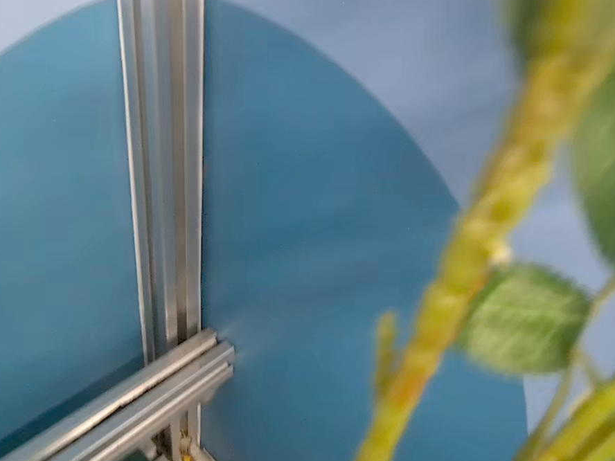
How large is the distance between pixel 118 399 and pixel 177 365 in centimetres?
4.5

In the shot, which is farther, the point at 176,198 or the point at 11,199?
the point at 176,198

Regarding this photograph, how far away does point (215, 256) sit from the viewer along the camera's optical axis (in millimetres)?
315

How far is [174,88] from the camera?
0.261m

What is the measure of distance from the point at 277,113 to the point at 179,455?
0.994 ft

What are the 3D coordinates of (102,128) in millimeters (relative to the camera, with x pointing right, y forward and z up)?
(-116, 260, 53)

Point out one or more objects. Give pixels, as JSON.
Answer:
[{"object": "pink flowers", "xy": [466, 266]}]

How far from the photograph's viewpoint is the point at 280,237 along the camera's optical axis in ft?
0.885

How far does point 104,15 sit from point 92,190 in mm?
88

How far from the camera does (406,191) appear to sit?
215mm

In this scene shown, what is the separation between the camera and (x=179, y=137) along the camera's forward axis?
276mm

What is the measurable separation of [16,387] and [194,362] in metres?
0.113

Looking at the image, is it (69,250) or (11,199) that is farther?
(69,250)

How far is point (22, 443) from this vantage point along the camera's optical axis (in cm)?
29.5

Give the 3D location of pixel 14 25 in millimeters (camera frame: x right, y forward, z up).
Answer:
(-134, 210, 86)

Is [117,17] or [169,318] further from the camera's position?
[169,318]

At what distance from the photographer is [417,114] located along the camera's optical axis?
201 millimetres

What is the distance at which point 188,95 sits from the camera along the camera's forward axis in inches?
10.55
